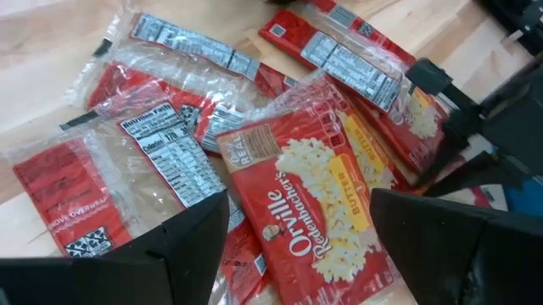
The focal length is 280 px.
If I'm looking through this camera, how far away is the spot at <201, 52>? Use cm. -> 23.9 cm
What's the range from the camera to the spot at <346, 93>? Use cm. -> 29.2 cm
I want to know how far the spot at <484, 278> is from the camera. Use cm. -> 5.2 cm
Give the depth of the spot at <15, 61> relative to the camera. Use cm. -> 20.4 cm
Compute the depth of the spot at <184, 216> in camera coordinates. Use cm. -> 8.3 cm
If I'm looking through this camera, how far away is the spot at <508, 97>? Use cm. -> 19.9 cm
